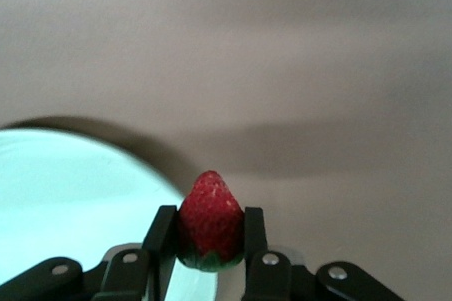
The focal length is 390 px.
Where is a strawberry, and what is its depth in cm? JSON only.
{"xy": [209, 221], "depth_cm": 14.3}
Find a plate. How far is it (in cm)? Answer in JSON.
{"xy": [21, 203], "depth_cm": 24.0}
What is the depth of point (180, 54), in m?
0.213
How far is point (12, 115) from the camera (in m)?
0.223
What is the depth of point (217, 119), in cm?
22.7
